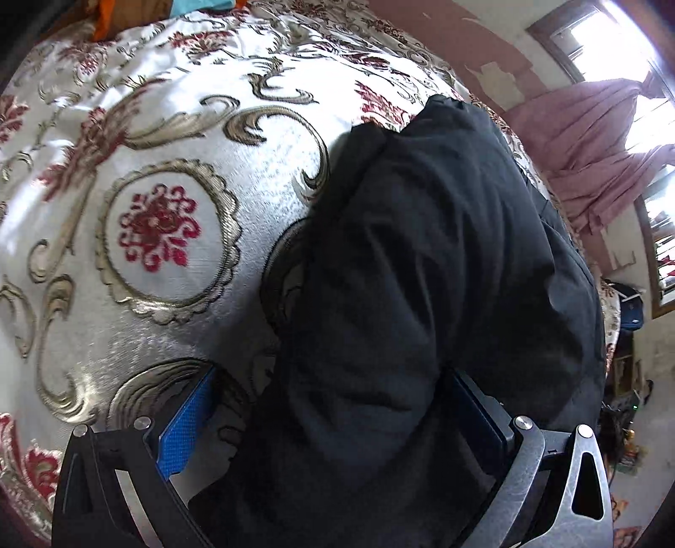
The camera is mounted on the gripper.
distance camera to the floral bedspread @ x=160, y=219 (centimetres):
8
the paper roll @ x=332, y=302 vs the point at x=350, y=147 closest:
paper roll not visible
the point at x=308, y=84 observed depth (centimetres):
13
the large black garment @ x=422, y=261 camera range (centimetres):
8
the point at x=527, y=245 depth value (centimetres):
10
